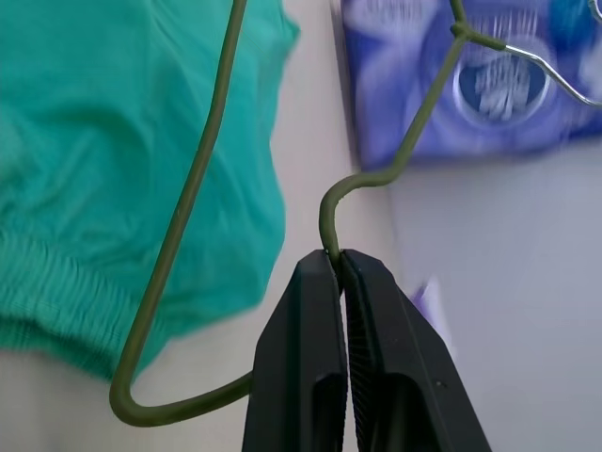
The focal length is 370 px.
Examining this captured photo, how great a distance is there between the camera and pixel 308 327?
0.218ft

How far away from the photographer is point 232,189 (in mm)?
172

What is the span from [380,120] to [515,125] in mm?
159

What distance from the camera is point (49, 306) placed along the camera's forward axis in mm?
106

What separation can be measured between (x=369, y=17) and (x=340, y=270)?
0.44 meters

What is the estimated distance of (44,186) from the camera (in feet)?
0.36

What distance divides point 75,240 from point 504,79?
0.47 meters

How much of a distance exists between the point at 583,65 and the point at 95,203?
0.53 metres

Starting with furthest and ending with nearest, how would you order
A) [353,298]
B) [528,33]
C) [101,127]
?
[528,33] → [101,127] → [353,298]

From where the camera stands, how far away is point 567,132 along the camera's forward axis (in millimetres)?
440

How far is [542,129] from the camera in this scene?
44.1 centimetres

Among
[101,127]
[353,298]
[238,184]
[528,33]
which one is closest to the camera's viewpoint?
[353,298]

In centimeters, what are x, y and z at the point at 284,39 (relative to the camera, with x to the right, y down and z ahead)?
(-0.9, -14.1, 27.8)

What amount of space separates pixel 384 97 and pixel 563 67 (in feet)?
0.67

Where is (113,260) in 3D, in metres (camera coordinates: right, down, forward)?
(-0.062, 0.012, 0.126)

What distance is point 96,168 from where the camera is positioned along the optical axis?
0.13 metres

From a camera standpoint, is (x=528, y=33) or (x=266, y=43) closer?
(x=266, y=43)

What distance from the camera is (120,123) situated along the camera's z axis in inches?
5.30

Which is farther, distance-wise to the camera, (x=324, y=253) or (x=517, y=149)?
(x=517, y=149)

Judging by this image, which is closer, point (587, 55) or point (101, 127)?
point (101, 127)

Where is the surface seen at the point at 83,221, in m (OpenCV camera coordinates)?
(-0.069, -0.001, 0.119)

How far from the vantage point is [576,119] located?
43.7cm

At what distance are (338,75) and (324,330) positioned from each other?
1.538 feet
